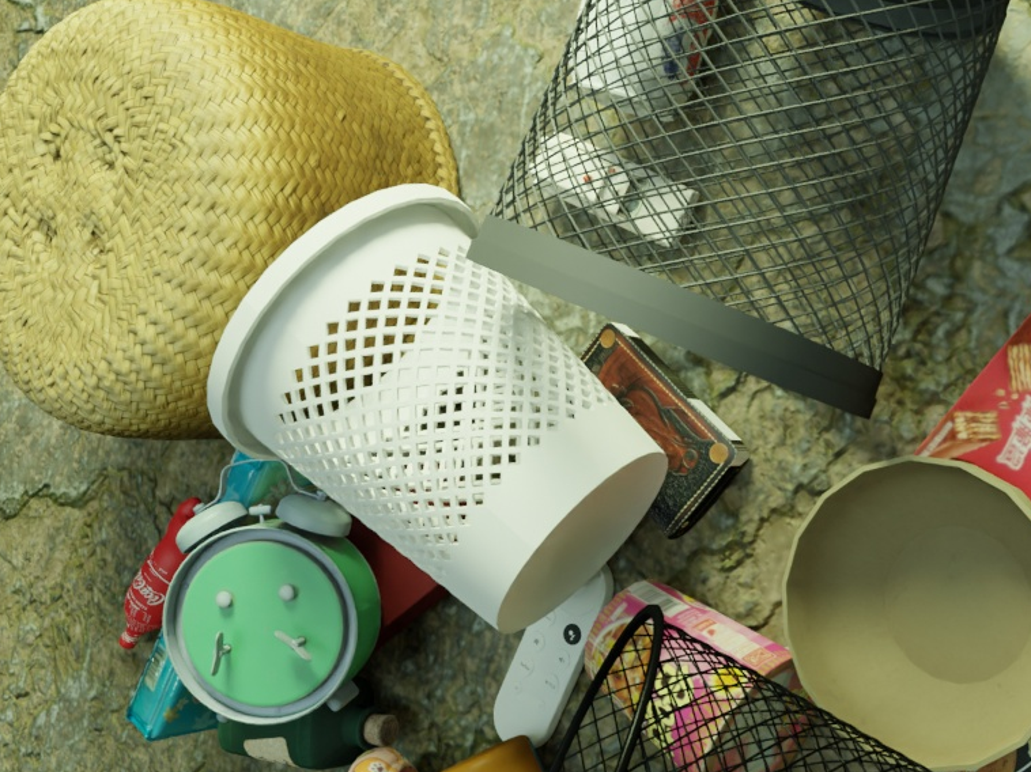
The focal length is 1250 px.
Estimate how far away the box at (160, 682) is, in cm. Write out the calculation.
Opposite edges: (255, 459), (147, 740)
Physical size ≈ 21.1 cm
Size in the image = √((255 − 147)² + (740 − 459)²) = 301 px
Distance = focal length × physical size / size in the image = 1250 × 21.1 / 301 = 87.6 cm
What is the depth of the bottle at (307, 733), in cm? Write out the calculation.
Opposite edges: (233, 753), (380, 710)
Physical size ≈ 10.4 cm
Size in the image = √((380 − 233)² + (753 − 710)²) = 153 px
Distance = focal length × physical size / size in the image = 1250 × 10.4 / 153 = 85.0 cm
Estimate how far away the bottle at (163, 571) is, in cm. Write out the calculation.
Opposite edges: (180, 503), (129, 649)
Physical size ≈ 11.8 cm
Size in the image = √((180 − 129)² + (649 − 503)²) = 155 px
Distance = focal length × physical size / size in the image = 1250 × 11.8 / 155 = 95.2 cm
